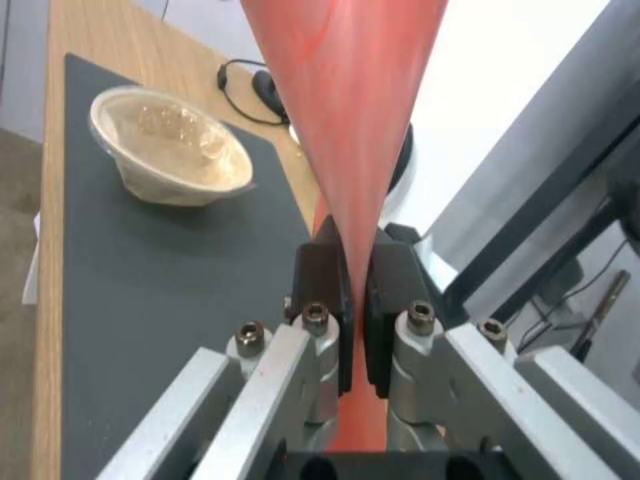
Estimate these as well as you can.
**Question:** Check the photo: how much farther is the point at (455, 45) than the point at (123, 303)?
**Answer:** 406 millimeters

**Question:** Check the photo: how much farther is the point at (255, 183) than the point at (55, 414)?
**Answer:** 368 millimeters

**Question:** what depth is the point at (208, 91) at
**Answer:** 711 millimeters

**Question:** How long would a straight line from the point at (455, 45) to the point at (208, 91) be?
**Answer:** 568 millimeters

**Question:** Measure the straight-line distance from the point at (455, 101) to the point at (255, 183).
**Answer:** 471 millimeters

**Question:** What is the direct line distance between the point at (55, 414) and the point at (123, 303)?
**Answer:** 99 millimeters

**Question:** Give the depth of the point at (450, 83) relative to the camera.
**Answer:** 749 millimeters

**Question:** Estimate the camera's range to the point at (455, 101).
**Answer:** 735 millimeters

